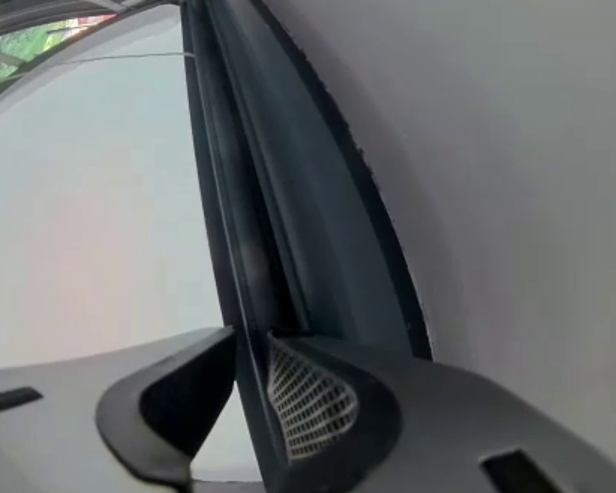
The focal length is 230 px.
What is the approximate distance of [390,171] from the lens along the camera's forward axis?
195 millimetres

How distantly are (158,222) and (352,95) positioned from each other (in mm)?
250

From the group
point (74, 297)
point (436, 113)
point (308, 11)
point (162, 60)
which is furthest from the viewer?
point (162, 60)

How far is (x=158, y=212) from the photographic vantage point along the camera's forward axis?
8.43 inches

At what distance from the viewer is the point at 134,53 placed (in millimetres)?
255

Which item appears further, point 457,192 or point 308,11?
point 308,11

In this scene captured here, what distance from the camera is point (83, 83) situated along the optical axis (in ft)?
0.736

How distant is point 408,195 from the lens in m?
0.187

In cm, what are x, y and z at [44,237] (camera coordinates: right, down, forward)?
(-33.9, 0.2, 17.3)

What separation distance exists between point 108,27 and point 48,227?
0.468 meters

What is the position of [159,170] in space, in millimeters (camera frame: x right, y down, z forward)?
(-176, -91, 223)

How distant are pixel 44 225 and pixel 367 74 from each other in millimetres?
437

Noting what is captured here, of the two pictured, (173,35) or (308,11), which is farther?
(173,35)

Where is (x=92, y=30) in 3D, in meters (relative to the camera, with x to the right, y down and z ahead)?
(-0.447, -0.475, 0.212)

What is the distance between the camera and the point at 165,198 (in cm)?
21.9

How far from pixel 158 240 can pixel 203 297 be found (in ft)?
0.264

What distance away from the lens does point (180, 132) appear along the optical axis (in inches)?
9.38

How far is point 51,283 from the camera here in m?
0.167

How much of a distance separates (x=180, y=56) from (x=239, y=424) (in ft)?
1.748

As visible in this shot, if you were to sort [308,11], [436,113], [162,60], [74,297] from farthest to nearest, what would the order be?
[162,60] → [308,11] → [74,297] → [436,113]

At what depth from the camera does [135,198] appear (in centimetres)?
21.1

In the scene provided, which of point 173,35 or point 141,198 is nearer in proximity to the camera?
point 141,198

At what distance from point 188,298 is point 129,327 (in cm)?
7.3
